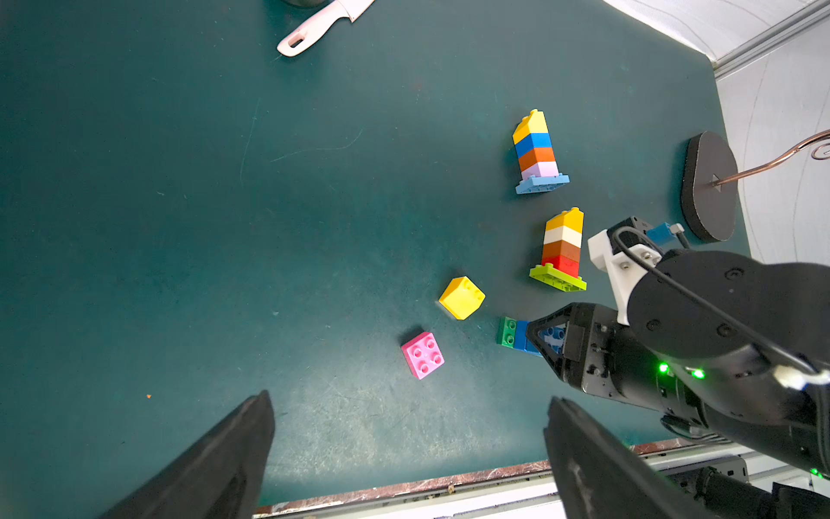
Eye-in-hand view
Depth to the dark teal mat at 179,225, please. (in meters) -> 0.255 m.
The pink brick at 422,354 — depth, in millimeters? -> 285 mm or so.
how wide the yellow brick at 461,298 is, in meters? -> Roughly 0.038 m.
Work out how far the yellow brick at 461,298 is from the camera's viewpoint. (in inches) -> That's 12.0 in.
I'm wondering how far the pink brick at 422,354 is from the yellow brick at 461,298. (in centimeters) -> Roughly 6.8 cm in a straight line.
